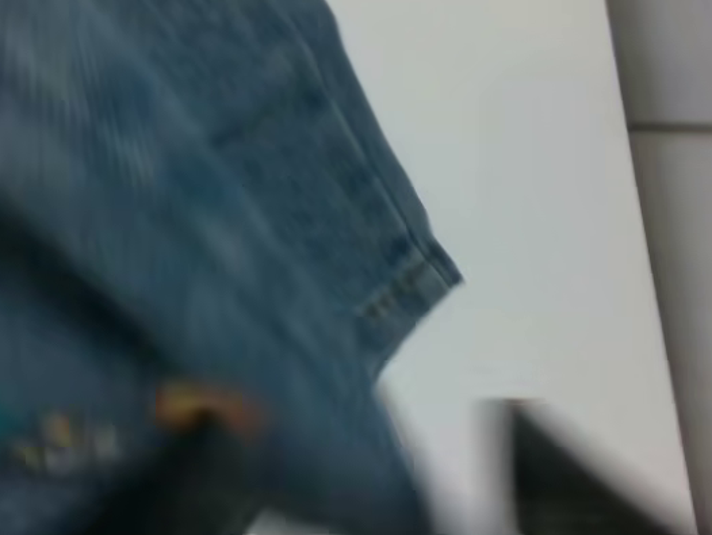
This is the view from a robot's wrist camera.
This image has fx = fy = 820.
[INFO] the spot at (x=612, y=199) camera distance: 0.33 m.
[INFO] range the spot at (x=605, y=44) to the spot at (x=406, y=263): 0.12 m.
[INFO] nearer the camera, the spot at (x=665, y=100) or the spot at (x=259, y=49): The spot at (x=259, y=49).
